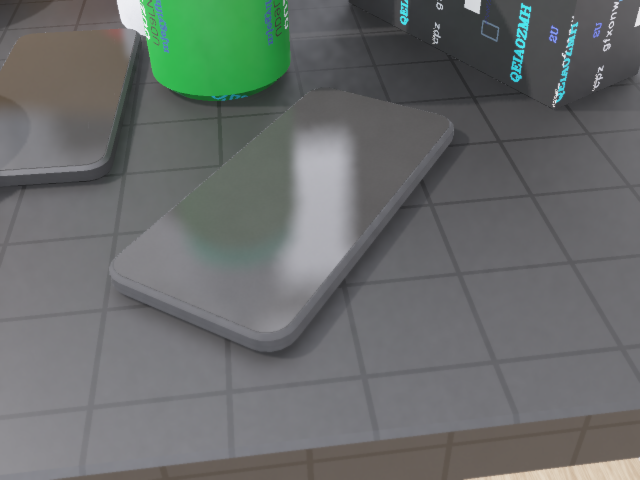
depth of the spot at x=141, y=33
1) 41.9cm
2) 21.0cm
1
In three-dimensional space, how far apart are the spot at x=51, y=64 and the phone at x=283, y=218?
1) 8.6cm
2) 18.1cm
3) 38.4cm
2
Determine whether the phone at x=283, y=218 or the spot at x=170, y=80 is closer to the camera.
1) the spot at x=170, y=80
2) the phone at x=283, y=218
2
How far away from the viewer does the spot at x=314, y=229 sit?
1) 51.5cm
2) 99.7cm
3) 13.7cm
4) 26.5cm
4
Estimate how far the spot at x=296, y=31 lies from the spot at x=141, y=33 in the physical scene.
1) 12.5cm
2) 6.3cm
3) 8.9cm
3
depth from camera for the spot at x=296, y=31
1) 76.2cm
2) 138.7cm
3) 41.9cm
3
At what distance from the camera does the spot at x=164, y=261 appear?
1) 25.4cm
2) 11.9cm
1
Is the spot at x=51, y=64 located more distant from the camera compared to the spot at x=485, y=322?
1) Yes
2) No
1
